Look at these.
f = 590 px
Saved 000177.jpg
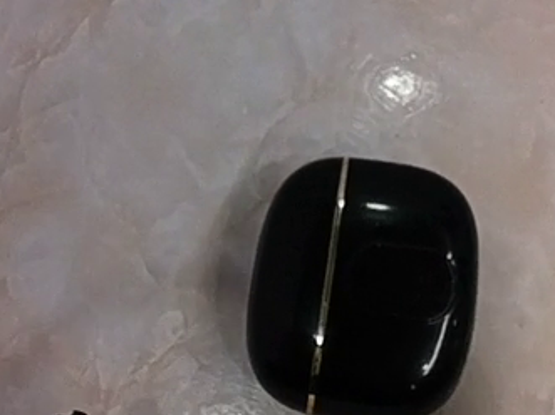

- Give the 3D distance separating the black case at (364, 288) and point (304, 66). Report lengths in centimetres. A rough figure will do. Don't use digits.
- seven centimetres
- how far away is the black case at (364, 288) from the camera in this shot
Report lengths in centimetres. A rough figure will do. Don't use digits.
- eleven centimetres
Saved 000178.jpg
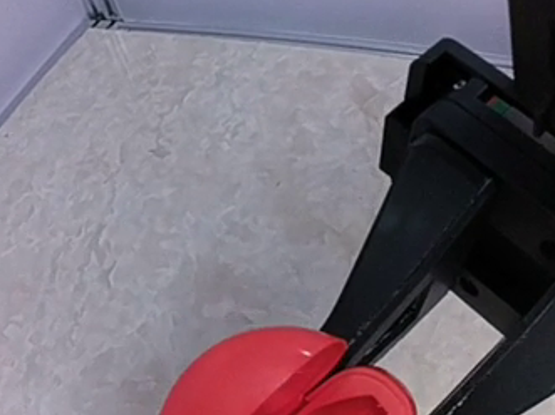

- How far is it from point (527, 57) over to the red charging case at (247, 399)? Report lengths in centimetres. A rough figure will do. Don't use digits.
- seven centimetres
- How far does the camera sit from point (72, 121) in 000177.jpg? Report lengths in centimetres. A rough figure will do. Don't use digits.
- fifteen centimetres
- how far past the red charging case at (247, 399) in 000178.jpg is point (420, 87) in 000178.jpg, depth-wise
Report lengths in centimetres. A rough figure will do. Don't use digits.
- five centimetres
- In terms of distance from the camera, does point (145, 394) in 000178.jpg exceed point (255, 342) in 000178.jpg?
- yes
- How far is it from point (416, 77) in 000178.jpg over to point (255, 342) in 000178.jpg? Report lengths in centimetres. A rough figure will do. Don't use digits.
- eight centimetres
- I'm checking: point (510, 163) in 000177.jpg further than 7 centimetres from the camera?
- yes
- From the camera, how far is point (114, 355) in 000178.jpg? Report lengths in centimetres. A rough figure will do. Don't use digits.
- forty-four centimetres
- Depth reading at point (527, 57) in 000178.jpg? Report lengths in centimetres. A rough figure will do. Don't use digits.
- eight centimetres
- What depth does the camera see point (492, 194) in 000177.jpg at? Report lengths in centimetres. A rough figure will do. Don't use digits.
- thirteen centimetres
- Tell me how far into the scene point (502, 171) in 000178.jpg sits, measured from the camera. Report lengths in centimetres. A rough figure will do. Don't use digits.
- twelve centimetres
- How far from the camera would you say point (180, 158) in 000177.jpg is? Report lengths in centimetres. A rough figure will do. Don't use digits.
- fourteen centimetres
